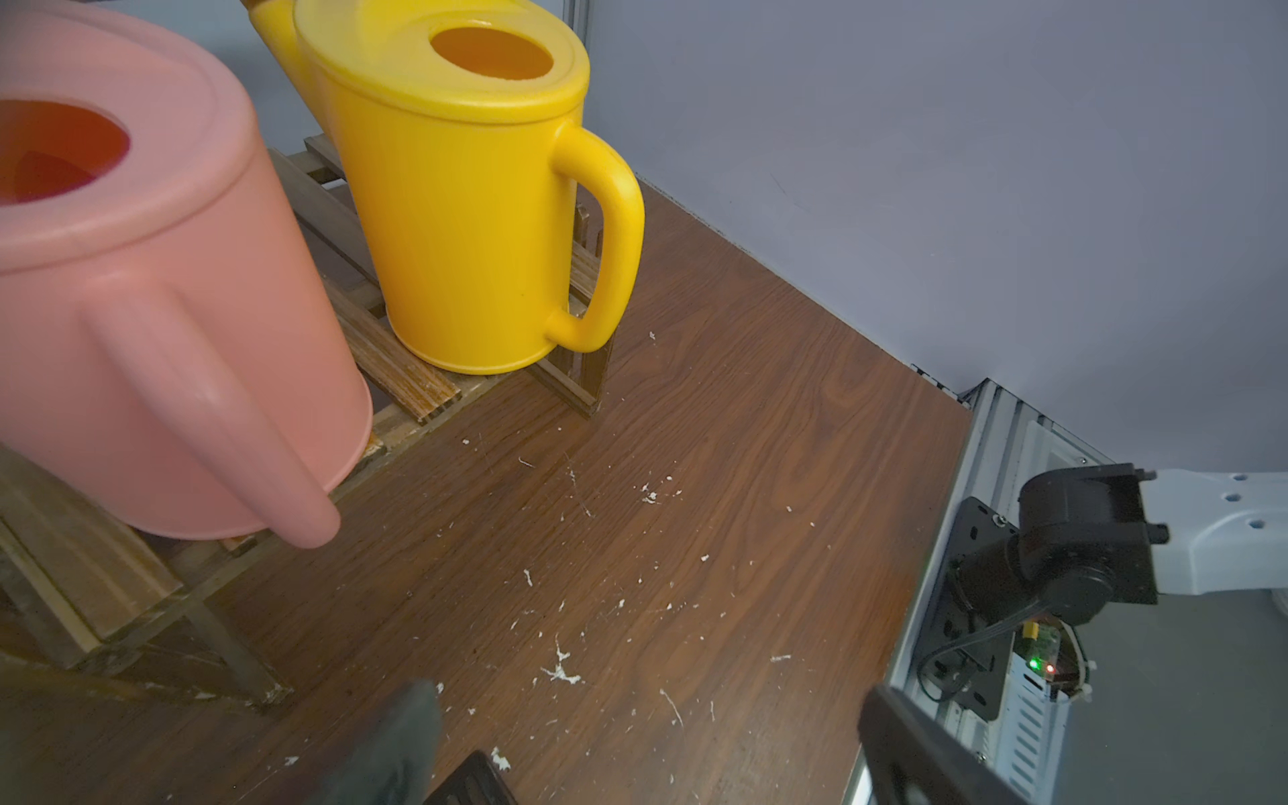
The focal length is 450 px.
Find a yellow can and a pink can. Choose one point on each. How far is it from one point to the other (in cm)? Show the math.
Yellow can: pixel (445, 90), depth ≈ 14.5 cm
Pink can: pixel (185, 395), depth ≈ 10.1 cm
Gap in the image plane ≈ 10.3 cm
Depth gap = 14.5 - 10.1 = 4.4 cm
Straight-line distance = sqrt(gap in the image plane^2 + depth gap^2) = sqrt(10.3^2 + 4.4^2) = 11.2 cm
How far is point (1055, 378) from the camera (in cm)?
54.0
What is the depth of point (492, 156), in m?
0.161
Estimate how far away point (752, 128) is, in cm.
59.3
